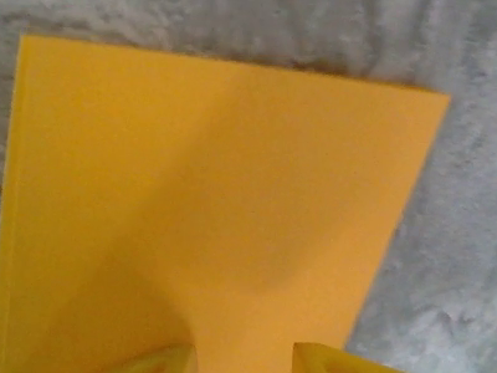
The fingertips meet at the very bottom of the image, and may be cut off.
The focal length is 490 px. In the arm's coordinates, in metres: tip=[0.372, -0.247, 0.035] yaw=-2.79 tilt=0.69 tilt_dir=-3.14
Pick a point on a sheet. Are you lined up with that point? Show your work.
Sheet: at (205, 187)
Going straight down, the gripper lands at: (206, 328)
Gap right in the image ≈ 0.003 m
Gap up in the image ≈ 0.035 m
Image right, in the arm's axes = (cos(yaw), sin(yaw)) = (cos(-2.79), sin(-2.79)) = (-0.939, -0.344)
Image up, in the arm's axes = (-sin(yaw), cos(yaw)) = (0.344, -0.939)
Move = gap right × image right + gap up × image up = 0.003 × (-0.939, -0.344) + 0.035 × (0.344, -0.939) = (0.009, -0.034) m
Goal = tip + move = (0.372, -0.247) + (0.009, -0.034) = (0.381, -0.281) m
Length of the move = √(0.009² + (-0.034)²) = 0.035 m
Lined up (within 0.02 m)? 0.035 ≥ 0.02, so no
